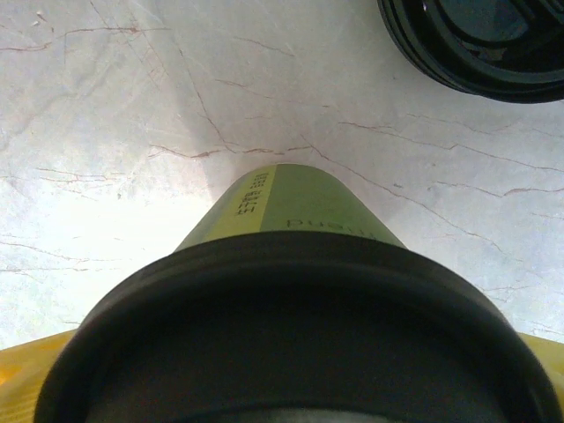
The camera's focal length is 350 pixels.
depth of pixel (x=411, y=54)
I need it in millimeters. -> 112 mm
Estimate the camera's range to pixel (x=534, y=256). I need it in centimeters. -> 16.6 cm
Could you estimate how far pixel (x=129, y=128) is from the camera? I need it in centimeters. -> 14.5 cm
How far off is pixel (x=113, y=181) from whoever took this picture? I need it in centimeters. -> 15.4 cm
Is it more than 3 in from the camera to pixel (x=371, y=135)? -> yes
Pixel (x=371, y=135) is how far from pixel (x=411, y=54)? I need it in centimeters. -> 3.9 cm
